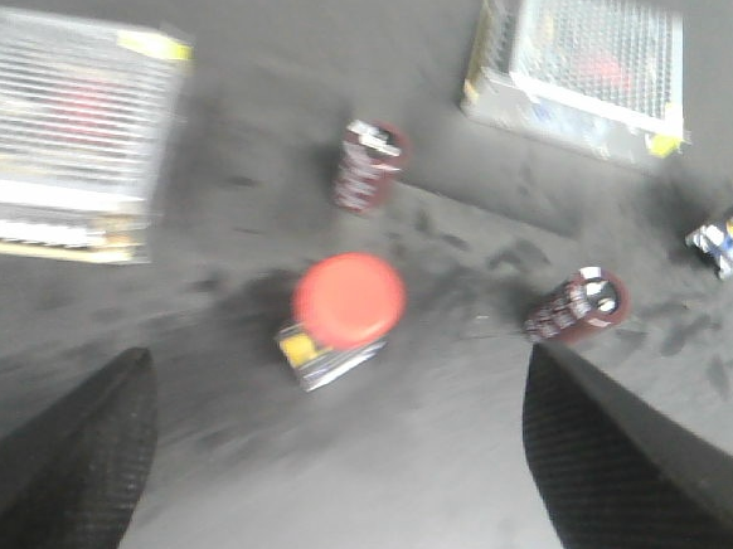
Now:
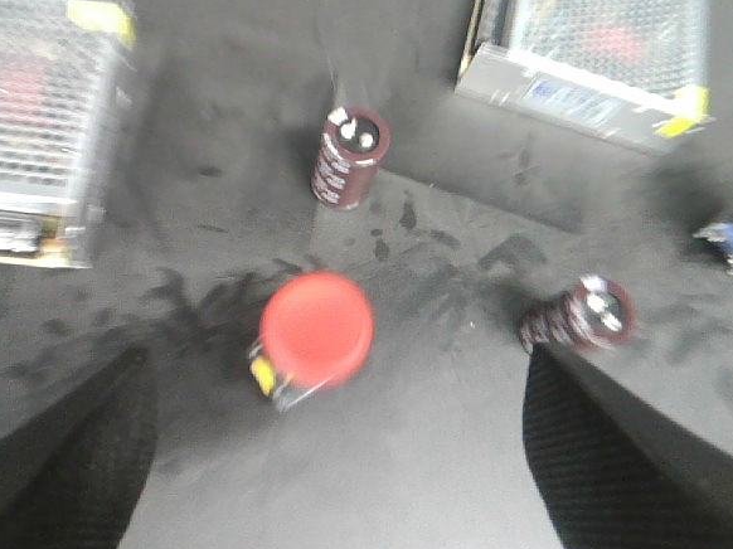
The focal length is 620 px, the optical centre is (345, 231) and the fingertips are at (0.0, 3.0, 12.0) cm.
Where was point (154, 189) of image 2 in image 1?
[195, 197]
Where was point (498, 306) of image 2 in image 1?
[504, 301]
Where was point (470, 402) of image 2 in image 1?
[481, 385]
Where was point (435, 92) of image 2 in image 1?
[444, 116]
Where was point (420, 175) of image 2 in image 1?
[432, 186]
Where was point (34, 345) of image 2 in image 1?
[92, 330]
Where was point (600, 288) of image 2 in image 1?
[597, 276]
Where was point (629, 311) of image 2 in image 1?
[623, 296]
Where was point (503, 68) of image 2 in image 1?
[507, 93]
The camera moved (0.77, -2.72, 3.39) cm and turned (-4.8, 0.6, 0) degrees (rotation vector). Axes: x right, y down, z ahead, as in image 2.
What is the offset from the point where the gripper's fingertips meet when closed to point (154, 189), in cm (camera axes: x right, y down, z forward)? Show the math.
Match in image 1: (195, 197)
Lens distortion: small
Corrected for the turn = (195, 197) rotated by (4.8, -0.6, 0) degrees = (187, 144)
Parallax in y = 144 - 189 = -45 px
Pixels from centre = 144 - 231 = -87 px
Depth = (focal length * move down - pixels from centre * move ahead) / parallax = (620 * (-2.72) - (-87) * 3.39) / (-45) = (-1686.4 - (-294.93)) / (-45) = -1391.47 / (-45) = 30.9 cm
Right of the camera = (x - centre x) * depth / focal length = (154 - 345) * 30.9 / 620 = -9.5 cm
Down from the camera = (y - centre y) * depth / focal length = (189 - 231) * 30.9 / 620 = -2.1 cm
From the fingertips = (right, down, depth) - fingertips = (-9.5, -2.1, 30.9) - (0.0, 3.0, 12.0) = (-9.5, -5.1, 18.9) cm
Between the fingers? no
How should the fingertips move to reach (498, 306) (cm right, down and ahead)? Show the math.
Match in image 1: (504, 301)
Lens distortion: small
Corrected for the turn = (504, 301) rotated by (4.8, -0.6, 0) degrees = (496, 249)
Parallax in y = 249 - 306 = -57 px
Pixels from centre = 249 - 231 = 18 px
Depth = (focal length * move down - pixels from centre * move ahead) / parallax = (620 * (-2.72) - 18 * 3.39) / (-57) = (-1686.4 - 61.02) / (-57) = -1747.42 / (-57) = 30.7 cm
Right of the camera = (x - centre x) * depth / focal length = (498 - 345) * 30.7 / 620 = 7.6 cm
Down from the camera = (y - centre y) * depth / focal length = (306 - 231) * 30.7 / 620 = 3.7 cm
From the fingertips = (right, down, depth) - fingertips = (7.6, 3.7, 30.7) - (0.0, 3.0, 12.0) = (7.6, 0.7, 18.7) cm
Between the fingers? no
